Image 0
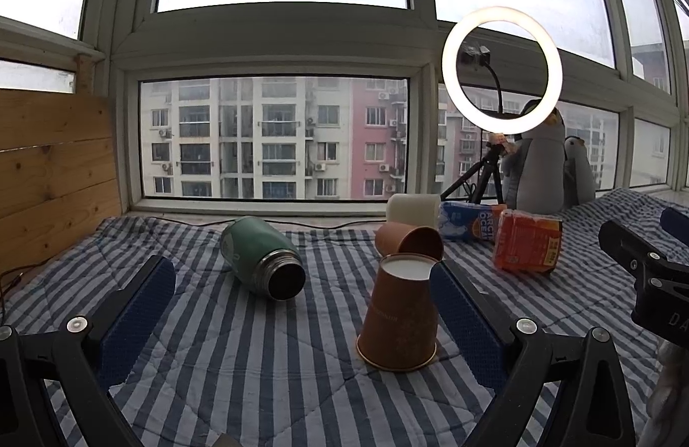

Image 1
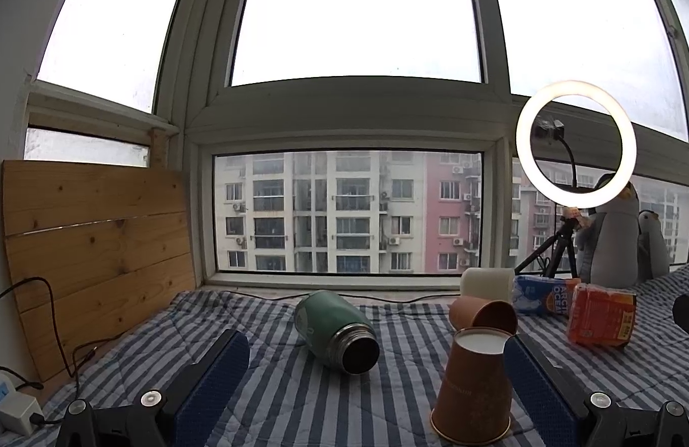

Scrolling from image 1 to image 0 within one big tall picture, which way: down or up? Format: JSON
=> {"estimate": "down"}
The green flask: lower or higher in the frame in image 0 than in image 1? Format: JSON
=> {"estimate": "higher"}
